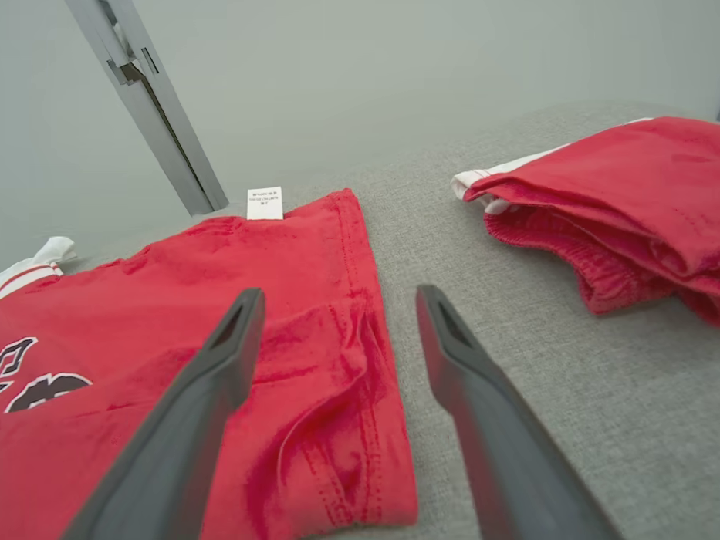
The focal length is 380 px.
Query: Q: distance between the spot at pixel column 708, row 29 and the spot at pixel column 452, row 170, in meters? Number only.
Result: 0.685
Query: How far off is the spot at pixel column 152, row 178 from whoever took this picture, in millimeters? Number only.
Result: 606
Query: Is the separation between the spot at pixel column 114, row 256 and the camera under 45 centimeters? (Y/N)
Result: Y
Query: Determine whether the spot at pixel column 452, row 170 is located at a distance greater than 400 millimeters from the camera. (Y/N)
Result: N
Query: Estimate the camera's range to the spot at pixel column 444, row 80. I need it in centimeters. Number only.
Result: 60.9
